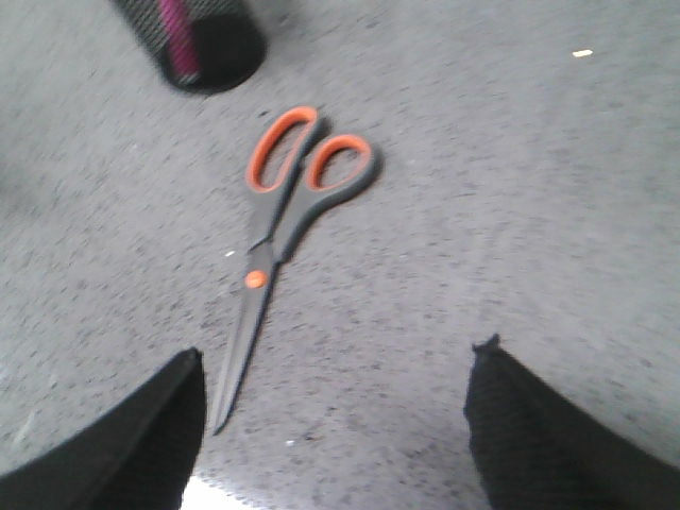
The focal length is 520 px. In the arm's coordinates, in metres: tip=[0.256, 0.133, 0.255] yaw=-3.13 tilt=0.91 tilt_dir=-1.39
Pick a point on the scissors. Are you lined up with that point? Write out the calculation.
Scissors: pixel (287, 206)
Where the gripper would land, going straight down: (414, 465)
Offset right in the image ~ -0.057 m
Offset up in the image ~ 0.139 m
Image right, in the arm's axes = (cos(yaw), sin(yaw)) = (cos(-3.13), sin(-3.13)) = (-1.000, -0.012)
Image up, in the arm's axes = (-sin(yaw), cos(yaw)) = (0.012, -1.000)
Move = offset right * image right + offset up * image up = -0.057 * (-1.000, -0.012) + 0.139 * (0.012, -1.000) = (0.059, -0.138) m
Goal = tip + move = (0.256, 0.133) + (0.059, -0.138) = (0.315, -0.005) m
Length of the move = sqrt(0.059**2 + (-0.138)**2) = 0.150 m
Lined up (within 0.02 m)? 0.150 >= 0.02, so no
